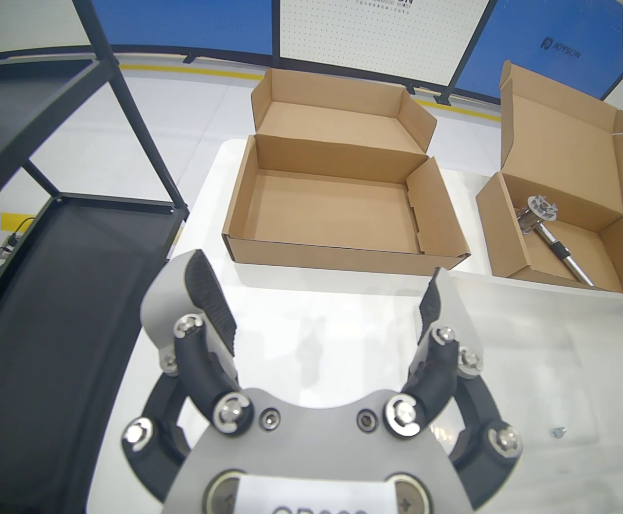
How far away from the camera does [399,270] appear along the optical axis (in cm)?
34.6

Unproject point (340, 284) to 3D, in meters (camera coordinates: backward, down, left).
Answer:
(-0.339, 0.037, -0.046)

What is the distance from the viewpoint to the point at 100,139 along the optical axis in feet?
4.191

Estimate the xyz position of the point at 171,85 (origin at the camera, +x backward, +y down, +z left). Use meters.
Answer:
(-1.604, -1.254, 1.000)

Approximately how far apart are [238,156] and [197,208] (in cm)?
14.9

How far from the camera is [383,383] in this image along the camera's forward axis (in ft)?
0.915

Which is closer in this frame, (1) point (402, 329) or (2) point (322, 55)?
(1) point (402, 329)

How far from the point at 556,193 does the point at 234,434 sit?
2.118 ft

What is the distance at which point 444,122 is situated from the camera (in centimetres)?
177.1

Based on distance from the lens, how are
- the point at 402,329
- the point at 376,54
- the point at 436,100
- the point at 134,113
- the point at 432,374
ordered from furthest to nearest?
the point at 436,100, the point at 376,54, the point at 134,113, the point at 402,329, the point at 432,374

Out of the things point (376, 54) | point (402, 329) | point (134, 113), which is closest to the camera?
point (402, 329)

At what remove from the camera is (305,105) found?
1.667 feet

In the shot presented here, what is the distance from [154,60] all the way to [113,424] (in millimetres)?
2527

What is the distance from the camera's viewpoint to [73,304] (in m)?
0.461

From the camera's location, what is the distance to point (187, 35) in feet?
5.084

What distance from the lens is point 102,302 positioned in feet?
1.529

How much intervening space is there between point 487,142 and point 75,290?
244.7cm

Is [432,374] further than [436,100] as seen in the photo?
No

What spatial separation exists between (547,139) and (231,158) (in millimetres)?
636

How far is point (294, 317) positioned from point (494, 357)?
0.281m

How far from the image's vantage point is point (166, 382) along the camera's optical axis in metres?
0.080

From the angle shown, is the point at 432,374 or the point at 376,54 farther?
the point at 376,54

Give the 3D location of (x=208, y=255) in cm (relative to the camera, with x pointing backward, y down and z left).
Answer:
(-33.7, -0.5, 14.6)
